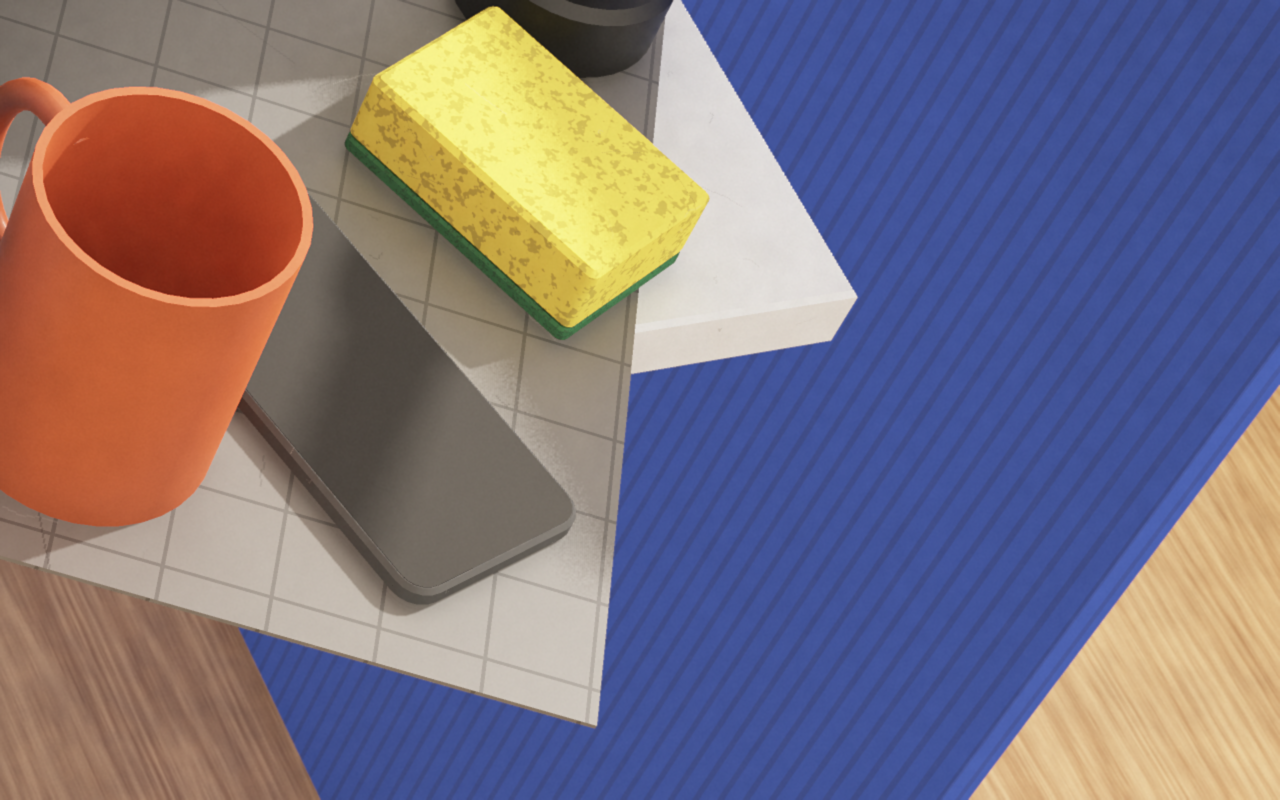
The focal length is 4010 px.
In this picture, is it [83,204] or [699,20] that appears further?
[699,20]

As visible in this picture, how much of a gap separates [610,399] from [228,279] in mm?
157

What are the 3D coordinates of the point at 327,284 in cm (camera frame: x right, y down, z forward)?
(-10.2, -3.8, 131.1)

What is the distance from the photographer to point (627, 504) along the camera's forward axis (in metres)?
2.00

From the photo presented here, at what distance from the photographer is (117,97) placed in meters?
1.19

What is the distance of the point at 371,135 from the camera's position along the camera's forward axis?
4.440ft

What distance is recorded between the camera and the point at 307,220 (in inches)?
46.74

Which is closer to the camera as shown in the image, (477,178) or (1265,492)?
(477,178)

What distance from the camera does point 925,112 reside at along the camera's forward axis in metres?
1.75

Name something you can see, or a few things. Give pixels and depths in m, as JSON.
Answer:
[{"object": "sponge", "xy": [526, 171], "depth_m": 1.338}]

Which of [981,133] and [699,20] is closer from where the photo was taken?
[981,133]

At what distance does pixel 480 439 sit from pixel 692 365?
2.118ft

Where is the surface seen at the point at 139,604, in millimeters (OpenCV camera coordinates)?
(-295, 121, 2368)

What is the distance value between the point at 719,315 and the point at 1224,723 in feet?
4.31

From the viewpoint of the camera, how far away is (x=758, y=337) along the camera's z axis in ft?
4.62

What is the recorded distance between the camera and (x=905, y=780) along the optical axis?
1.83 metres

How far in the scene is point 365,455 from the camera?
4.169 feet

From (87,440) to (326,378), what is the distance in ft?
0.37
